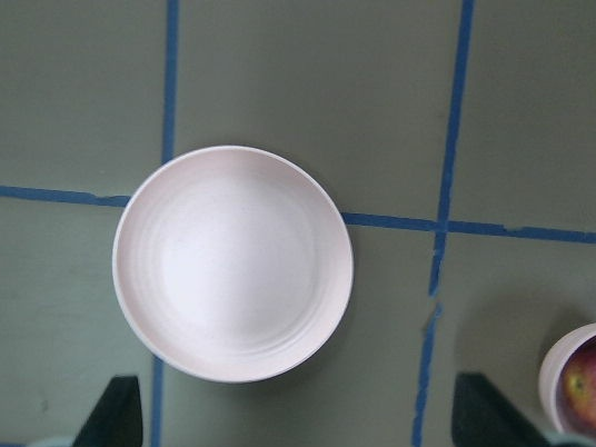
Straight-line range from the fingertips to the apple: 373 millimeters.
